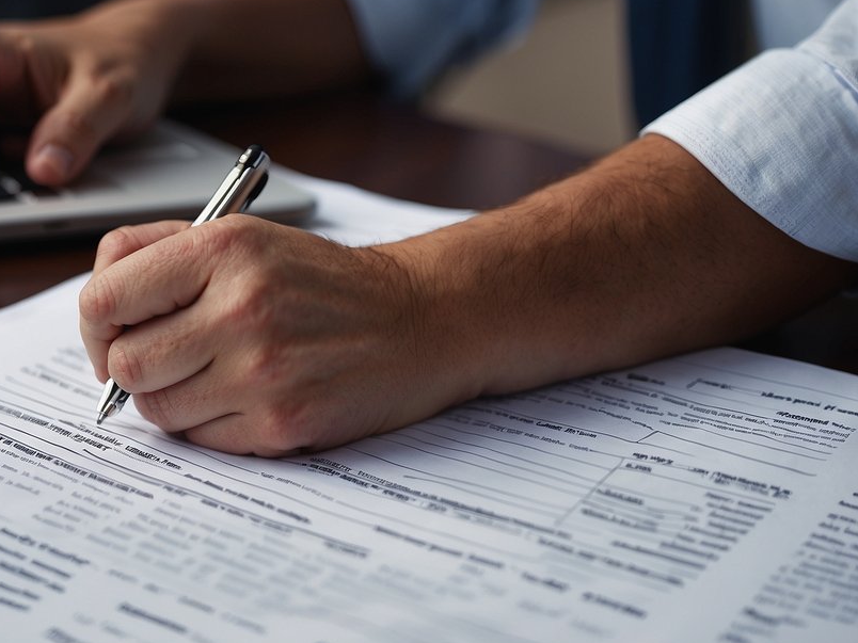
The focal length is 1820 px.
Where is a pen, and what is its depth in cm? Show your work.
Pixel: (216, 208)
Edges: (96, 422), (259, 148)
Size in the image = √((259 - 96)² + (422 - 148)²) = 319 px
True size ≈ 13.9 cm
Distance = focal length × true size / size in the image = 1820 × 13.9 / 319 = 79.3 cm
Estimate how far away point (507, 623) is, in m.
0.656
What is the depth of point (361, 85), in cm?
125.5
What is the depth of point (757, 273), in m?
0.815
